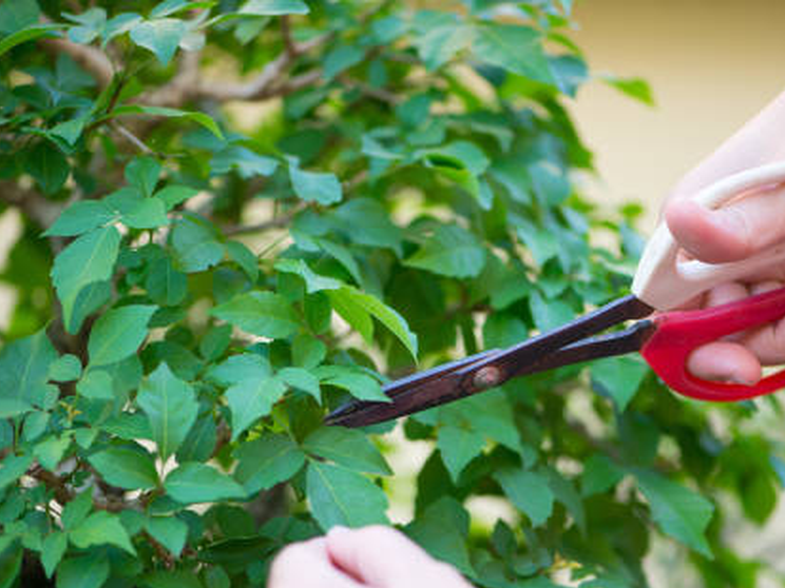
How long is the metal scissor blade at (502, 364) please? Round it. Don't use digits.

eleven centimetres

